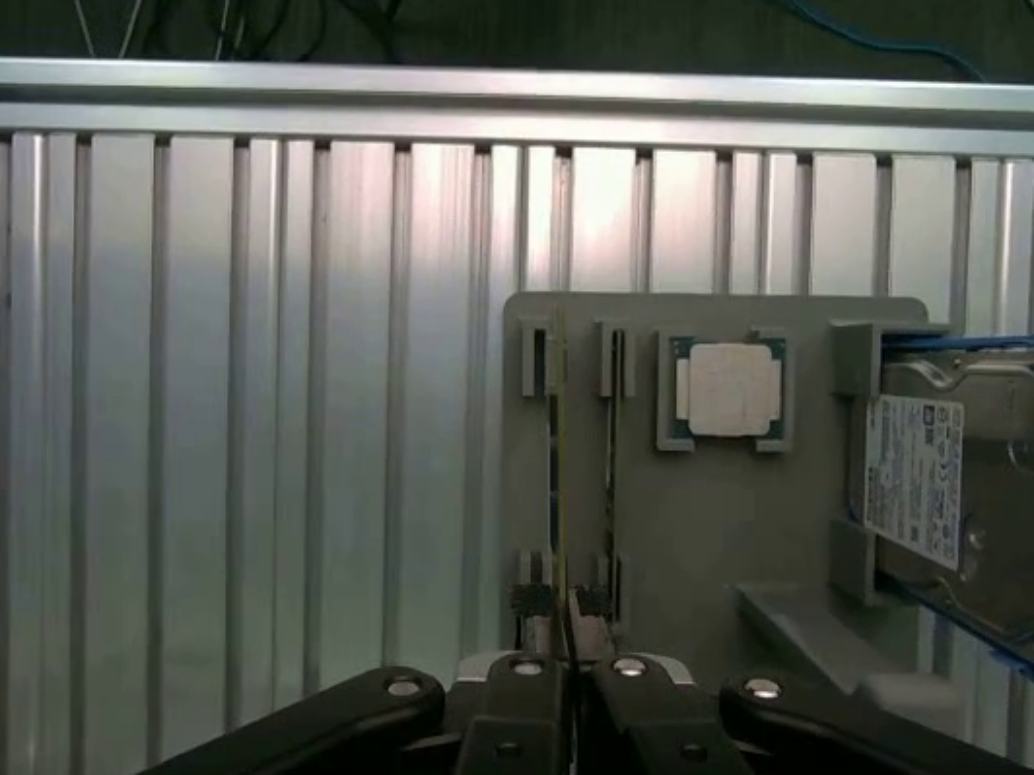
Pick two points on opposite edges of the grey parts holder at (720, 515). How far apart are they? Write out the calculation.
True size ≈ 19.0 cm
Edges: (709, 682), (715, 296)
Size in pixels = √((715 − 709)² + (682 − 296)²) = 386 px
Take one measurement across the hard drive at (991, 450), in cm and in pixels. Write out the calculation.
True size ≈ 10.1 cm
Edges: (990, 348), (994, 641)
Size in pixels = √((994 − 990)² + (641 − 348)²) = 293 px
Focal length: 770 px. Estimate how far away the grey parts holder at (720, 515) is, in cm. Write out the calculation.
Distance from the camera = focal length × true size ÷ size in pixels = 770 × 19.0 ÷ 386 = 37.9 cm
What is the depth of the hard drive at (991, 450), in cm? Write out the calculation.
Distance from the camera = focal length × true size ÷ size in pixels = 770 × 10.1 ÷ 293 = 26.5 cm
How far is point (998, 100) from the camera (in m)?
0.377
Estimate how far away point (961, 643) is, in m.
0.385
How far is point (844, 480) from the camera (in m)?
0.373
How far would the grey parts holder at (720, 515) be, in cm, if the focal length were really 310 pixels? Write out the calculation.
Distance from the camera = focal length × true size ÷ size in pixels = 310 × 19.0 ÷ 386 = 15.3 cm
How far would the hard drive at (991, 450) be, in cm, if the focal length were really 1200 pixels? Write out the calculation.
Distance from the camera = focal length × true size ÷ size in pixels = 1200 × 10.1 ÷ 293 = 41.4 cm
